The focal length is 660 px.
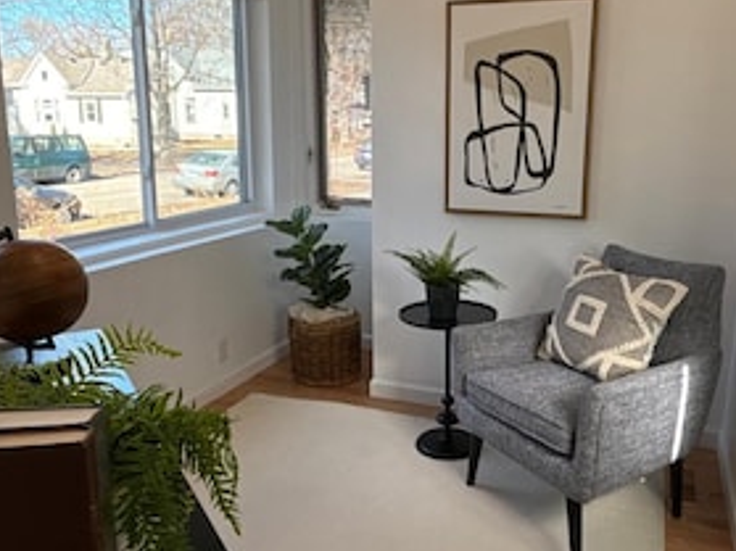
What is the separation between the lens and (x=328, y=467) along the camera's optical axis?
2.69 m

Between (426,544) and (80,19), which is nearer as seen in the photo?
(426,544)

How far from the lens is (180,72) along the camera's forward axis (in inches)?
132

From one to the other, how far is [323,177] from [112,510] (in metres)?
3.49

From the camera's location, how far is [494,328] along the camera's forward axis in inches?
99.1

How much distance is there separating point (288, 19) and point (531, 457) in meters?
2.86

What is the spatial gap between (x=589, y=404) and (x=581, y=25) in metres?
1.61

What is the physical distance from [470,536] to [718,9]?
220cm

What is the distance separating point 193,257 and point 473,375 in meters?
1.55

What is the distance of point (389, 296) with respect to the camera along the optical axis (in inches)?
131

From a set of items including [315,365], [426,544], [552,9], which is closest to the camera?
[426,544]

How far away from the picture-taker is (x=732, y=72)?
2480 millimetres

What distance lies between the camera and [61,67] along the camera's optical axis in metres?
2.78

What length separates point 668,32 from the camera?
2543mm

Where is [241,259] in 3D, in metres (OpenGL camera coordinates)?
(-0.64, 0.09, -3.59)

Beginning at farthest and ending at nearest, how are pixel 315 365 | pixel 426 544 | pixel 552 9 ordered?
pixel 315 365
pixel 552 9
pixel 426 544

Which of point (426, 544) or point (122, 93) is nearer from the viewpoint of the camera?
point (426, 544)

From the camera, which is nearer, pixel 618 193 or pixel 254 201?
pixel 618 193

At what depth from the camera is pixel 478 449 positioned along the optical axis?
8.20 ft

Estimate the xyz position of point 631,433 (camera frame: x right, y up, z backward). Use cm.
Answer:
(83, -49, -198)

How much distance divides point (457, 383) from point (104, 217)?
5.73 ft

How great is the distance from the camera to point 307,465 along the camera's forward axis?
271cm

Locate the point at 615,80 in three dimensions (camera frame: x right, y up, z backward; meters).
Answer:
(1.05, 0.82, -2.66)
